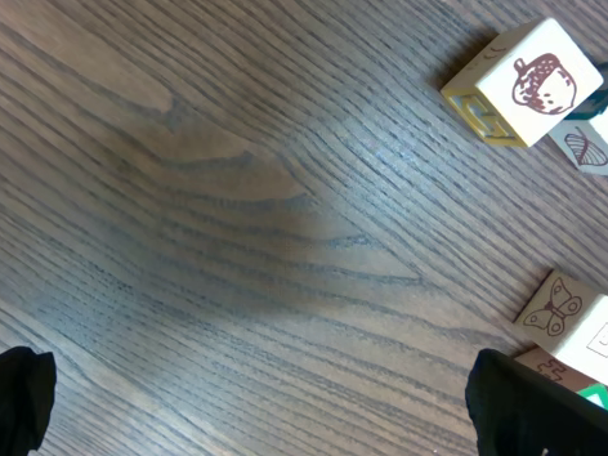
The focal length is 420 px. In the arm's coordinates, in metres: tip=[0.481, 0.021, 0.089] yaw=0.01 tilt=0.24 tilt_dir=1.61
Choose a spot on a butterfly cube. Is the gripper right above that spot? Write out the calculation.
Butterfly cube: pixel (591, 331)
Where the gripper would land: (245, 256)
Error right in the picture ≈ 0.133 m
Error up in the picture ≈ -0.019 m
Picture right, in the arm's axes = (cos(yaw), sin(yaw)) = (cos(0.01), sin(0.01)) = (1.000, 0.010)
Picture up, in the arm's axes = (-sin(yaw), cos(yaw)) = (-0.010, 1.000)
Move = error right × picture right + error up × picture up = 0.133 × (1.000, 0.010) + (-0.019) × (-0.010, 1.000) = (0.133, -0.018) m
New position = tip + move = (0.481, 0.021) + (0.133, -0.018) = (0.614, 0.003) m
Distance to move = √(0.133² + (-0.018)²) = 0.134 m
Lined up (within 0.02 m)? 0.134 ≥ 0.02, so no
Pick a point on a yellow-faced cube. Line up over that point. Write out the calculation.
Yellow-faced cube: pixel (531, 76)
Where the gripper would land: (245, 256)
Error right in the picture ≈ 0.095 m
Error up in the picture ≈ 0.073 m
Picture right, in the arm's axes = (cos(yaw), sin(yaw)) = (cos(0.01), sin(0.01)) = (1.000, 0.010)
Picture up, in the arm's axes = (-sin(yaw), cos(yaw)) = (-0.010, 1.000)
Move = error right × picture right + error up × picture up = 0.095 × (1.000, 0.010) + 0.073 × (-0.010, 1.000) = (0.094, 0.074) m
New position = tip + move = (0.481, 0.021) + (0.094, 0.074) = (0.575, 0.095) m
Distance to move = √(0.094² + 0.074²) = 0.120 m
Lined up to begin with (within 0.02 m)? 0.120 ≥ 0.02, so no
